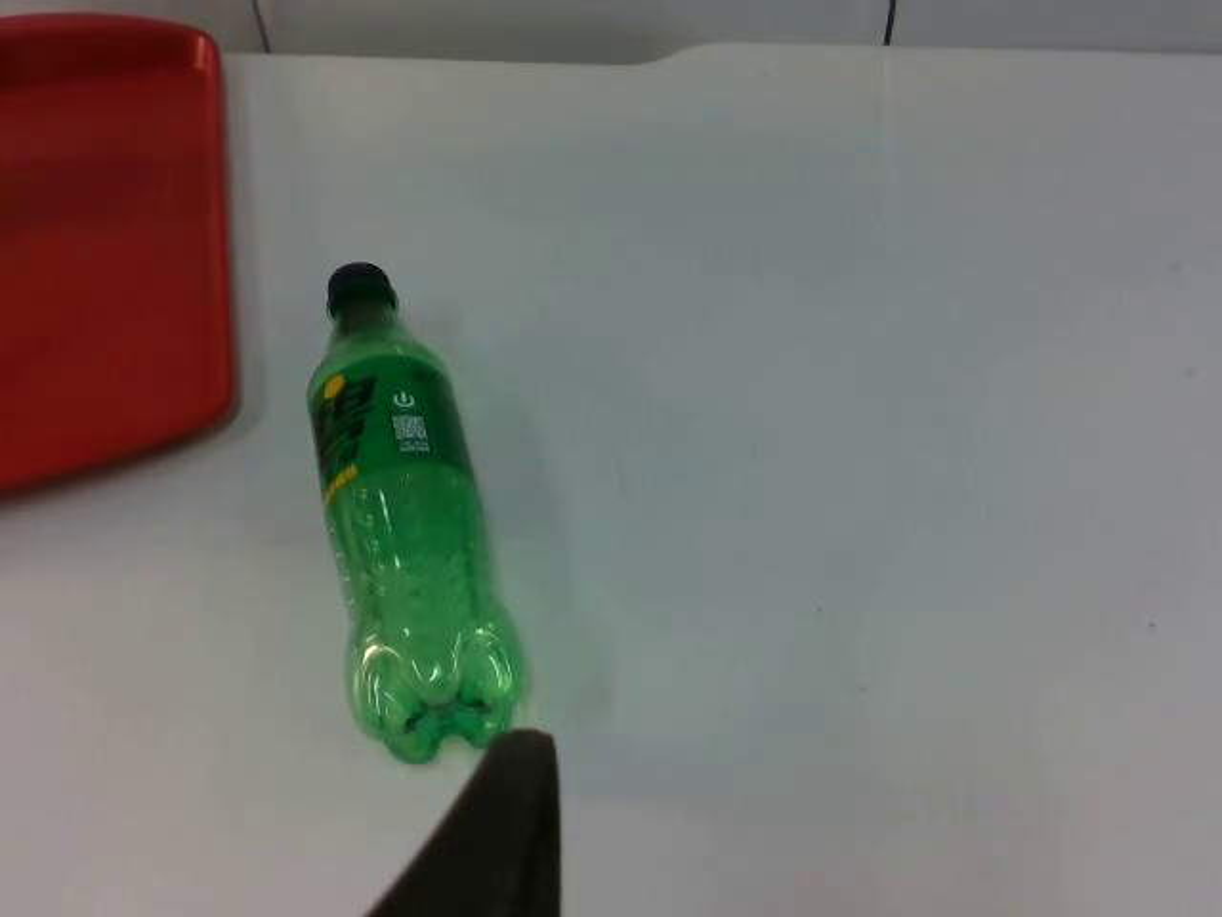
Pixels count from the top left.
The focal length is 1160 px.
the bottle breadth:
5.7 centimetres.
the red tray or the bottle in front:
The bottle.
